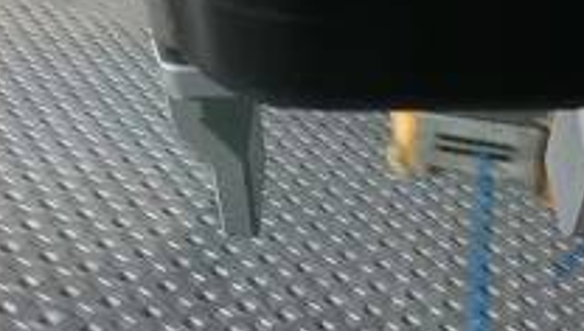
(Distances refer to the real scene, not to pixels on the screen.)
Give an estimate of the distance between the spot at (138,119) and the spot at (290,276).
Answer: 6.8 in
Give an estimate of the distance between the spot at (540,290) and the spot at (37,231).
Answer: 10.5 in
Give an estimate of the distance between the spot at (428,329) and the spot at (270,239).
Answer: 4.0 in
